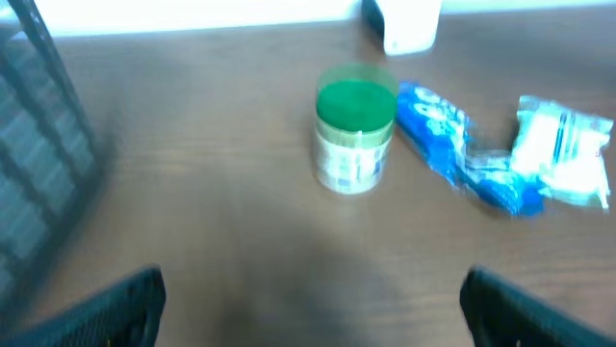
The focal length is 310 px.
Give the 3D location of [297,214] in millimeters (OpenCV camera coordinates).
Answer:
(-11, 36, 280)

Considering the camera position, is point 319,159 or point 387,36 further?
point 387,36

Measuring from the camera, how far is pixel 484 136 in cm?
35.6

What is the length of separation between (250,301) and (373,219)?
4.87 inches

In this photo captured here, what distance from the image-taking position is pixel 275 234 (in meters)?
0.266

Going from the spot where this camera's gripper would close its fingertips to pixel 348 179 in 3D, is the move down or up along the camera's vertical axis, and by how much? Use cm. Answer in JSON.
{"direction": "up", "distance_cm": 2.9}

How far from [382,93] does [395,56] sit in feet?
0.853

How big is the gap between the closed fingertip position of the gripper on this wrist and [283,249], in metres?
0.165

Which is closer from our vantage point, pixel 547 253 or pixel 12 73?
pixel 12 73

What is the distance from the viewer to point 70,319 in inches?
2.52

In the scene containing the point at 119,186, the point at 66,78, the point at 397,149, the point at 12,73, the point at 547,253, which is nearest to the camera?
the point at 12,73

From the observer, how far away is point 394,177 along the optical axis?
12.27 inches

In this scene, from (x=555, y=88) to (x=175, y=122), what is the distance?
50.5 cm

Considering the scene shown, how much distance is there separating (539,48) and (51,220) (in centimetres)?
67.7

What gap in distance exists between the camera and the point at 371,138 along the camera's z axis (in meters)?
0.244

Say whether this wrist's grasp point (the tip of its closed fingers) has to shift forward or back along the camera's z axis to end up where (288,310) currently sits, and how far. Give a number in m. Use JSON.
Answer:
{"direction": "forward", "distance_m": 0.128}

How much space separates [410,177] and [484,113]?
0.524 feet

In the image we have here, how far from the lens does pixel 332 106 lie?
0.821 ft

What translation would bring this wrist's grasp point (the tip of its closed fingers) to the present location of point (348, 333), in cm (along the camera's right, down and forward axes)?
(2.8, 7.6, 11.9)

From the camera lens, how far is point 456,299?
0.757 feet

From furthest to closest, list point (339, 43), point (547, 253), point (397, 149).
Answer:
1. point (339, 43)
2. point (397, 149)
3. point (547, 253)

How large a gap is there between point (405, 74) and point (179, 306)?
1.312 ft

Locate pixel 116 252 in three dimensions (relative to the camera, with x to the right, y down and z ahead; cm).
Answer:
(-15.8, 6.4, 25.3)

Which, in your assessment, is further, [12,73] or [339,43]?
[339,43]

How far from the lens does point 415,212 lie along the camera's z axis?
283mm

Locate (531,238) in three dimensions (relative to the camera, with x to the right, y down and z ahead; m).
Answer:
(0.190, 0.056, 0.266)

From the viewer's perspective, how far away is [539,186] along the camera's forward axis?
0.902ft
